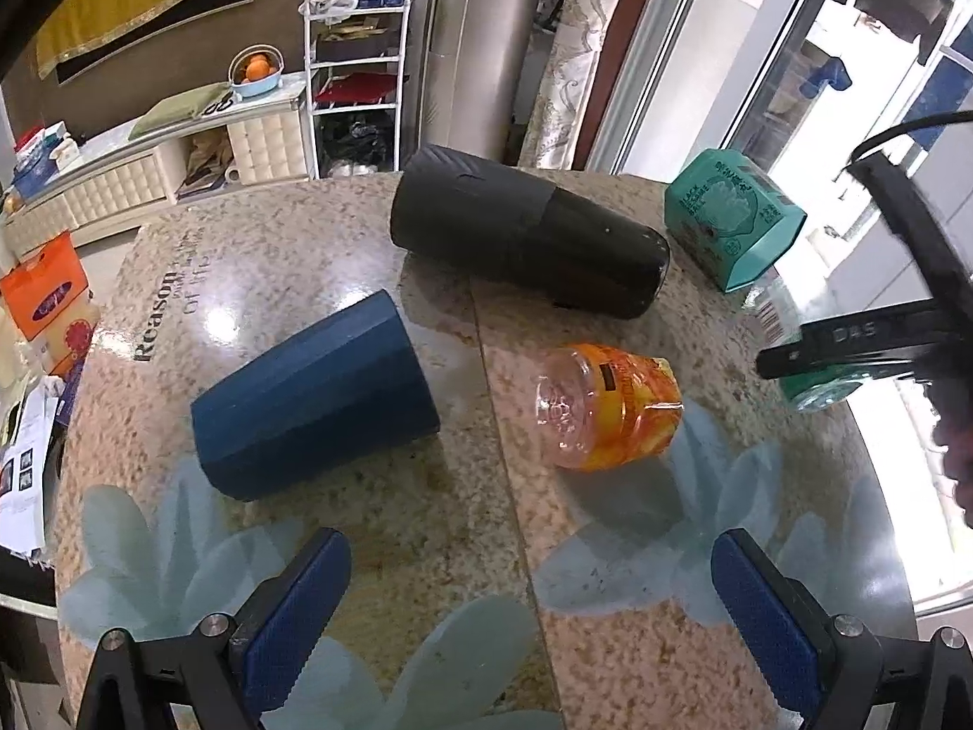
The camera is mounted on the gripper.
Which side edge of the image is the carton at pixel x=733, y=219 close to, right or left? Right.
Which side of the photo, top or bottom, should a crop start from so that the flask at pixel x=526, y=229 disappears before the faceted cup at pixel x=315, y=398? Top.
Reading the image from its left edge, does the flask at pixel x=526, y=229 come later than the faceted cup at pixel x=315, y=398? Yes.
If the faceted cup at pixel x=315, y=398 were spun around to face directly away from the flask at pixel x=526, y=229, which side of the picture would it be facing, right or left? Left.
